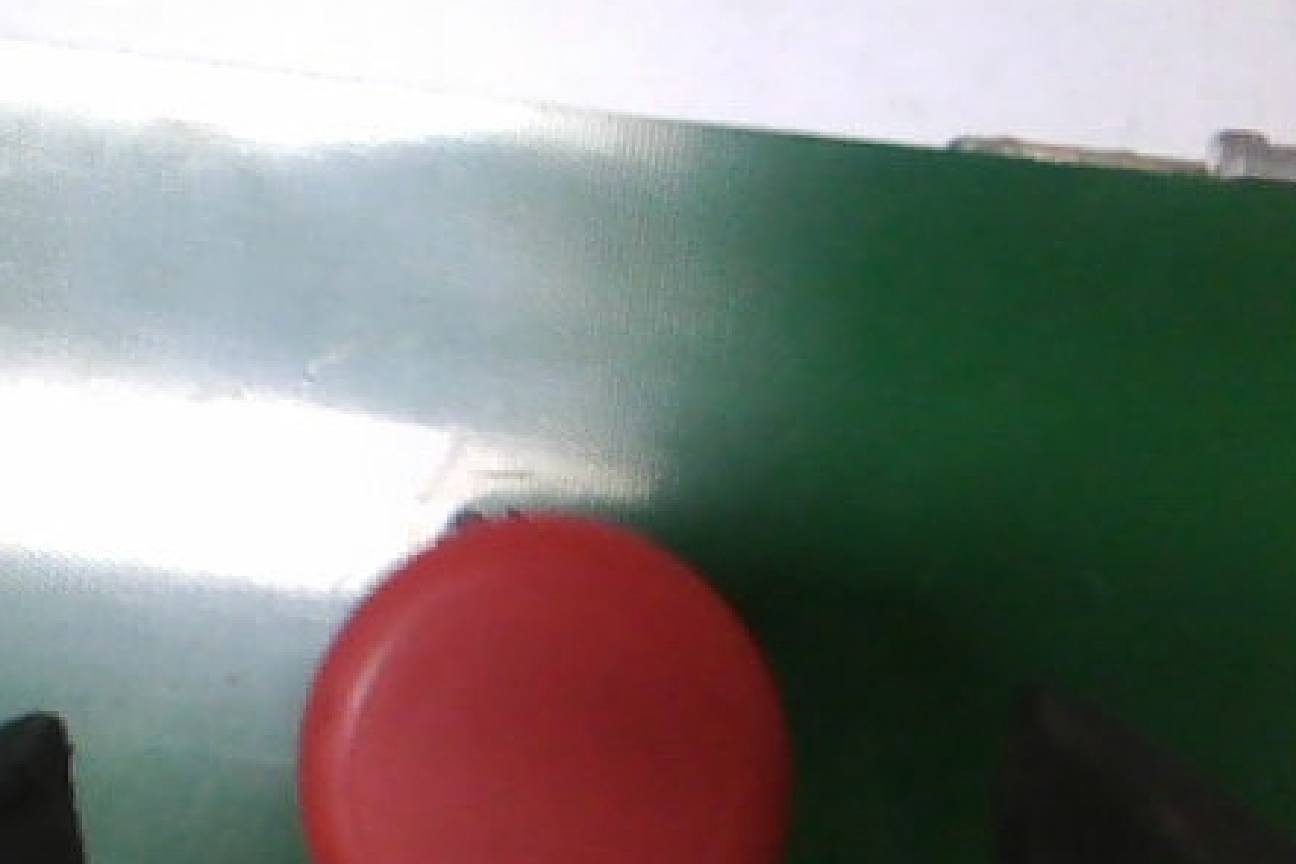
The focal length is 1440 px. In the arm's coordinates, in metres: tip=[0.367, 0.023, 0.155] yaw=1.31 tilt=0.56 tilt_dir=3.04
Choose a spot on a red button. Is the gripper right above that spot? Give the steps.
Red button: at (548, 762)
Going straight down, the gripper lands at: (554, 813)
Gap right in the image ≈ 0.000 m
Gap up in the image ≈ 0.004 m
Image right, in the arm's axes = (cos(yaw), sin(yaw)) = (cos(1.31), sin(1.31)) = (0.258, 0.966)
Image up, in the arm's axes = (-sin(yaw), cos(yaw)) = (-0.966, 0.258)
Move = gap right × image right + gap up × image up = 0.000 × (0.258, 0.966) + 0.004 × (-0.966, 0.258) = (-0.004, 0.001) m
Goal = tip + move = (0.367, 0.023) + (-0.004, 0.001) = (0.363, 0.024) m
Length of the move = √((-0.004)² + 0.001²) = 0.004 m
Lined up (within 0.02 m)? 0.004 < 0.02, so yes
